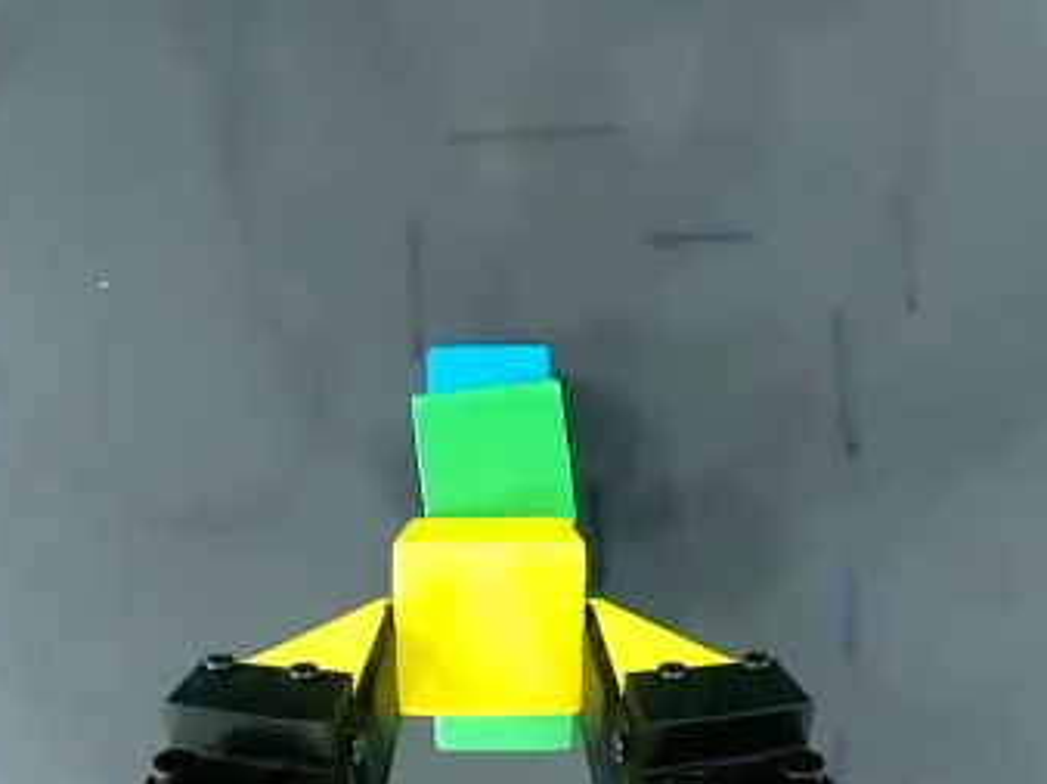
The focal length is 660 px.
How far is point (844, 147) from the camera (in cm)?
19.1
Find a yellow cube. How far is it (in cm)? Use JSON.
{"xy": [484, 612], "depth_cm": 9.9}
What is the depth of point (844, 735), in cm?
17.7
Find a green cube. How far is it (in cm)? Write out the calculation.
Position in the image: (490, 453)
Endpoints: (420, 463), (568, 448)
Span in pixels = √((568 − 420)² + (463 − 448)²) = 149 px
Real span ≈ 3.0 cm
Depth = focal length × real span ÷ span in pixels = 660 × 3.0 ÷ 149 = 13.3 cm
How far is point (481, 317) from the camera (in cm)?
18.9
